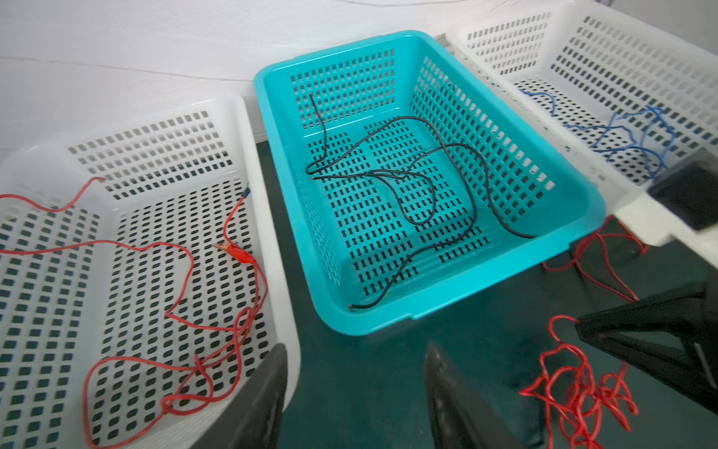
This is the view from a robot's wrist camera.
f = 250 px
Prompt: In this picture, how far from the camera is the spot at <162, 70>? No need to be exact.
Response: 32 cm

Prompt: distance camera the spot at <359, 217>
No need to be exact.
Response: 34 cm

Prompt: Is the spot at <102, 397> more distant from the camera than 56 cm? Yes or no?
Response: no

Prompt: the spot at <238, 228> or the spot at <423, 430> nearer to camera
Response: the spot at <423, 430>

